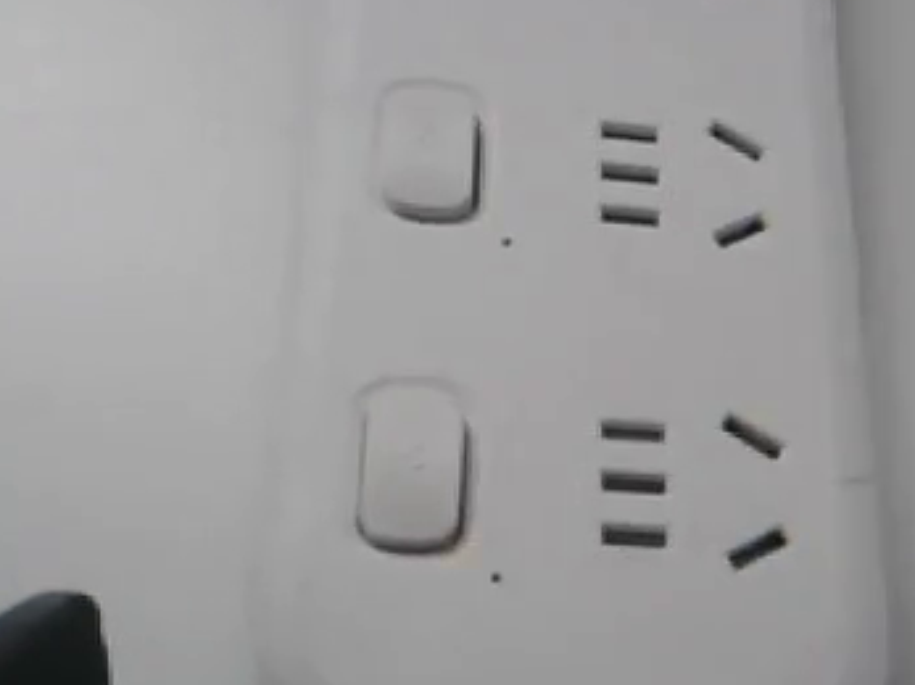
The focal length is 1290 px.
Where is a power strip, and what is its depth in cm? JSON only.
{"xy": [576, 573], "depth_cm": 14.2}
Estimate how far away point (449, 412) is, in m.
0.148
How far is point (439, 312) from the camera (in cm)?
15.3
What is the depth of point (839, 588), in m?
0.147
